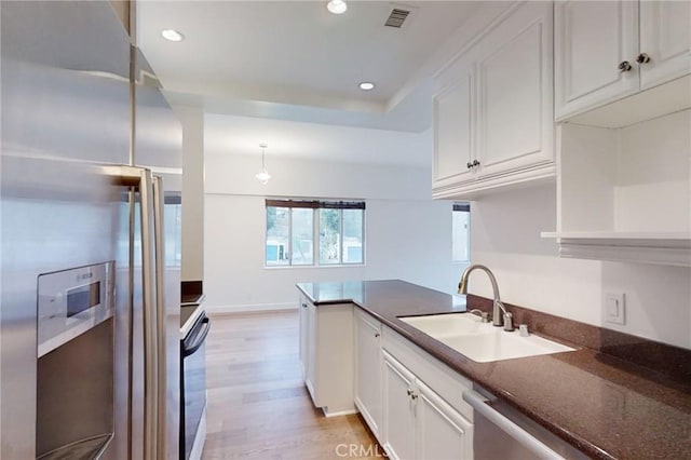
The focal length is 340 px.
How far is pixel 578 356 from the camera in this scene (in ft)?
4.56

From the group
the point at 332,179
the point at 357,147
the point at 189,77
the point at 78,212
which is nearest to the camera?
the point at 78,212

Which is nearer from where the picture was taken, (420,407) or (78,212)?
(78,212)

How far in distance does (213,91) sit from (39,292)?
2625 millimetres

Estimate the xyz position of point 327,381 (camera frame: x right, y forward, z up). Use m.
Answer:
(-0.14, 2.63, -1.16)

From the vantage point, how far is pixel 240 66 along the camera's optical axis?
250 cm

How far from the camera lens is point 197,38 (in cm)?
216

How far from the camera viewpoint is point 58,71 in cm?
55

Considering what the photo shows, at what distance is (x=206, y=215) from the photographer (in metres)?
5.89

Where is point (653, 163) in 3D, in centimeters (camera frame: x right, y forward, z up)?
(113, 127, 24)

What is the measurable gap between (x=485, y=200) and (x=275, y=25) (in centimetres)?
165

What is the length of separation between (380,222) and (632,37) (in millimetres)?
5824

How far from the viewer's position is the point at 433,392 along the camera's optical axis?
1.55 meters

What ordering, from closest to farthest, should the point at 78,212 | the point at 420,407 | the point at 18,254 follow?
the point at 18,254 < the point at 78,212 < the point at 420,407

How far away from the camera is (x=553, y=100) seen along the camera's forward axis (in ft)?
4.41

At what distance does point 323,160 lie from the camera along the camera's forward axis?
6250mm

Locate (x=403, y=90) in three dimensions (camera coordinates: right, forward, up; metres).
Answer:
(0.46, 2.76, 1.12)

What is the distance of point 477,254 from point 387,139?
2970 mm

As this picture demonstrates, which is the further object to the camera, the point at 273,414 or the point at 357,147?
the point at 357,147

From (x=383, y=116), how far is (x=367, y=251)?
3876 millimetres

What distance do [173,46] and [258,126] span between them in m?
1.97

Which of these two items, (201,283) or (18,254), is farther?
(201,283)

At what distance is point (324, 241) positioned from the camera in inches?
264
